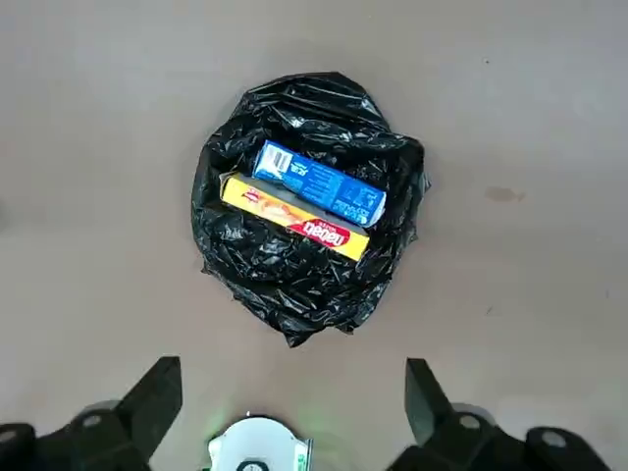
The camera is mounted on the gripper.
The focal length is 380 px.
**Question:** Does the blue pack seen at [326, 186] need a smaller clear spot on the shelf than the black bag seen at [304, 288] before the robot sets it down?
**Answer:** yes

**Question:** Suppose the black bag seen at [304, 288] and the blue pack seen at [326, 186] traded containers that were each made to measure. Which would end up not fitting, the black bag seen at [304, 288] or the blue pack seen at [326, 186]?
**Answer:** the black bag

